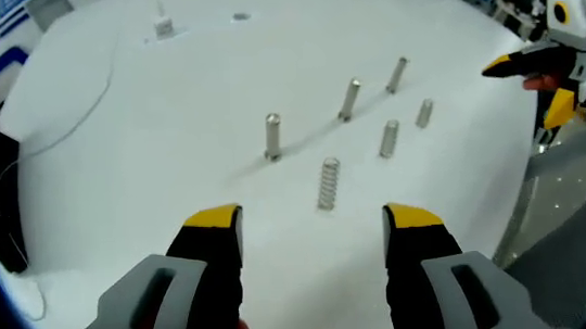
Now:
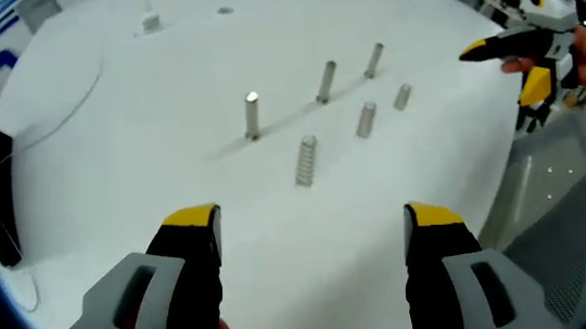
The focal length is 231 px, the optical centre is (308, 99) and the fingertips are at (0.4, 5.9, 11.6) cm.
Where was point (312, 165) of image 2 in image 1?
[334, 188]
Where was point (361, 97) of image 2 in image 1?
[384, 114]
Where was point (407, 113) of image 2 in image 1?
[429, 131]
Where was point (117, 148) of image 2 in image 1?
[128, 161]
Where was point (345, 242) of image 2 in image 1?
[366, 267]
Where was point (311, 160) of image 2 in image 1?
[334, 182]
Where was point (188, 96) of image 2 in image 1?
[203, 109]
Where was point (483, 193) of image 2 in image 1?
[500, 212]
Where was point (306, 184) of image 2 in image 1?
[328, 207]
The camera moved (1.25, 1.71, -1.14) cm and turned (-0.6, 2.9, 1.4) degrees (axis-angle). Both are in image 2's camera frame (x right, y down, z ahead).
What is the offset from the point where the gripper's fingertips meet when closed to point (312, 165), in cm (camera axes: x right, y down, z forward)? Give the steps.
In image 1: (334, 188)
Lens distortion: too large to triangulate
Depth ≈ 22.4 cm
Right of the camera ≈ 0.4 cm
Down from the camera ≈ 6.6 cm
Offset = (right, down, depth) − fingertips = (0.4, 6.6, 22.4) − (0.4, 5.9, 11.6) = (0.0, 0.7, 10.8) cm
Between the fingers? no
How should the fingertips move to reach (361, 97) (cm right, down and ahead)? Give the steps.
In image 1: (384, 114)
Lens distortion: small
Without the rotation = (384, 114) rotated by (0.6, -2.9, -1.4) degrees = (372, 110)
Disparity in y = 110 − 97 = 13 px
Pixels from centre = 110 − 99 = 11 px
Depth = (focal length × move down − pixels from centre × move ahead) ÷ disparity = (231 × 1.71 − 11 × (-1.14)) ÷ 13 = (395.01 − (-12.54)) ÷ 13 = 407.55 ÷ 13 = 31.4 cm
Right of the camera ≈ 7.4 cm
Down from the camera ≈ -0.3 cm
Offset = (right, down, depth) − fingertips = (7.4, -0.3, 31.4) − (0.4, 5.9, 11.6) = (7.0, -6.2, 19.8) cm
Between the fingers? no
